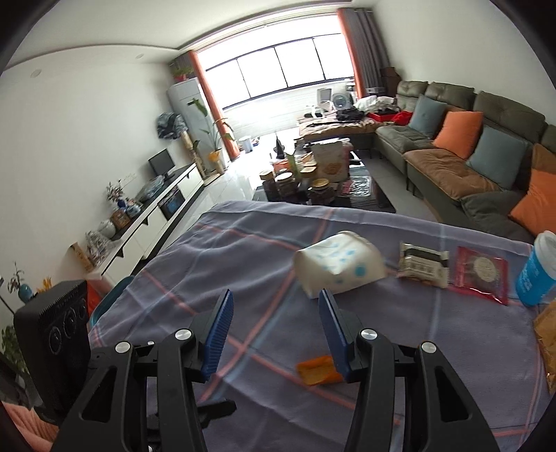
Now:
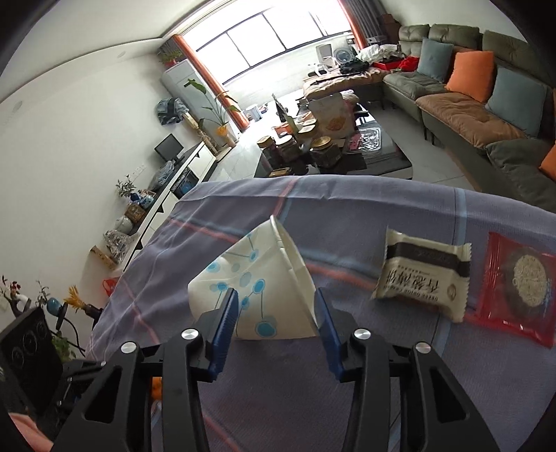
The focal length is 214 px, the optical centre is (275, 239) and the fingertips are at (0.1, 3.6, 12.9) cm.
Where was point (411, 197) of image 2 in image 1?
[413, 226]
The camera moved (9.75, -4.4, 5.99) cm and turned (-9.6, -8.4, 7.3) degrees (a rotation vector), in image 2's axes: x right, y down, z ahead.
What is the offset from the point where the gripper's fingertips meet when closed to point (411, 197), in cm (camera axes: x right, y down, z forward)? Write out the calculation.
In image 1: (413, 226)
Lens distortion: too large to triangulate
Depth ≈ 13.4 cm
Right of the camera ≈ 10.2 cm
Down from the camera ≈ -3.1 cm
Offset = (right, down, depth) - fingertips = (10.2, -3.1, 13.4) - (0.1, 3.6, 12.9) = (10.1, -6.7, 0.5) cm
If I closed now, would that point be between the fingertips? no
